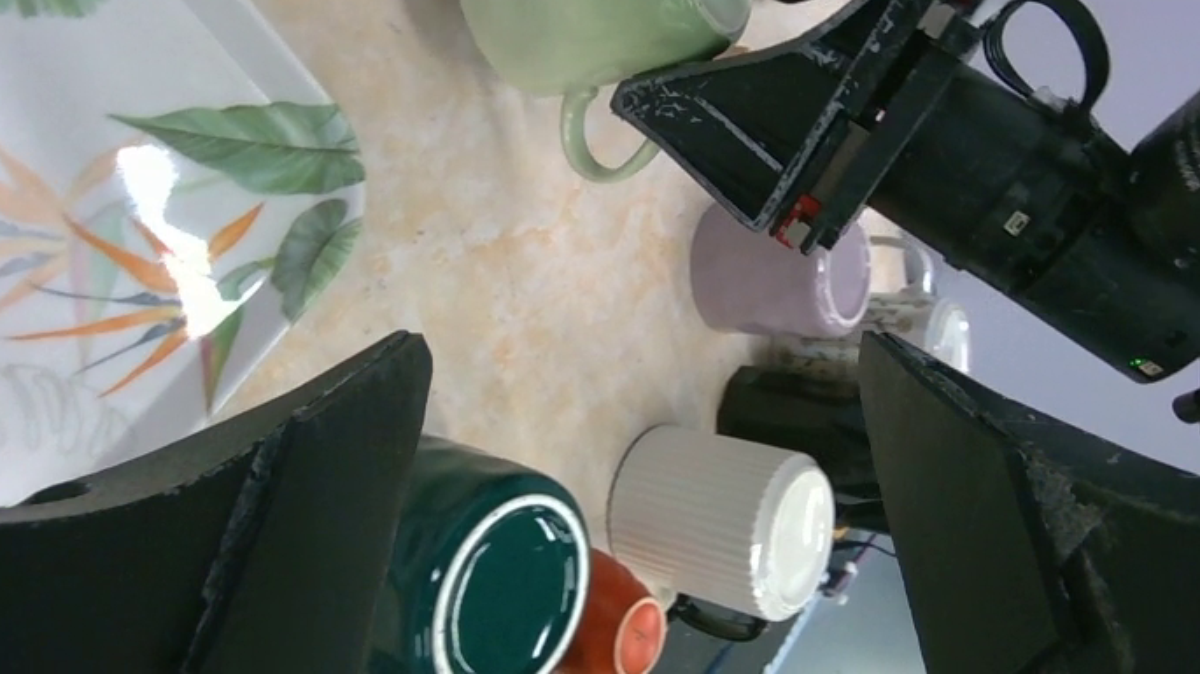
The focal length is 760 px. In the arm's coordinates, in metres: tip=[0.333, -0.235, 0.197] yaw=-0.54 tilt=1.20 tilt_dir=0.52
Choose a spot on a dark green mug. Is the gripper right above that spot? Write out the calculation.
Dark green mug: pixel (487, 576)
Where the gripper would land: (262, 335)
Offset right in the image ≈ 0.048 m
Offset up in the image ≈ -0.078 m
Image right, in the arm's axes = (cos(yaw), sin(yaw)) = (cos(-0.54), sin(-0.54)) = (0.858, -0.514)
Image up, in the arm's axes = (-sin(yaw), cos(yaw)) = (0.514, 0.858)
Move = offset right × image right + offset up × image up = 0.048 × (0.858, -0.514) + (-0.078) × (0.514, 0.858) = (0.001, -0.092) m
Target = tip + move = (0.333, -0.235) + (0.001, -0.092) = (0.334, -0.327) m
Distance to move = √(0.001² + (-0.092)²) = 0.092 m
Lined up (within 0.02 m)? 0.092 ≥ 0.02, so no
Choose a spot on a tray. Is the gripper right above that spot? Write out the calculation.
Tray: pixel (125, 174)
Where the gripper would land: (262, 335)
Offset right in the image ≈ -0.040 m
Offset up in the image ≈ 0.049 m
Image right, in the arm's axes = (cos(yaw), sin(yaw)) = (cos(-0.54), sin(-0.54)) = (0.858, -0.514)
Image up, in the arm's axes = (-sin(yaw), cos(yaw)) = (0.514, 0.858)
Move = offset right × image right + offset up × image up = -0.040 × (0.858, -0.514) + 0.049 × (0.514, 0.858) = (-0.009, 0.063) m
Target = tip + move = (0.333, -0.235) + (-0.009, 0.063) = (0.324, -0.172) m
Distance to move = √((-0.009)² + 0.063²) = 0.064 m
Lined up (within 0.02 m)? 0.064 ≥ 0.02, so no
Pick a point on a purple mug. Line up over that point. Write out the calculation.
Purple mug: pixel (769, 289)
Where the gripper would land: (262, 335)
Offset right in the image ≈ 0.281 m
Offset up in the image ≈ 0.021 m
Image right, in the arm's axes = (cos(yaw), sin(yaw)) = (cos(-0.54), sin(-0.54)) = (0.858, -0.514)
Image up, in the arm's axes = (-sin(yaw), cos(yaw)) = (0.514, 0.858)
Move = offset right × image right + offset up × image up = 0.281 × (0.858, -0.514) + 0.021 × (0.514, 0.858) = (0.252, -0.126) m
Target = tip + move = (0.333, -0.235) + (0.252, -0.126) = (0.585, -0.361) m
Distance to move = √(0.252² + (-0.126)²) = 0.282 m
Lined up to begin with (within 0.02 m)? 0.282 ≥ 0.02, so no
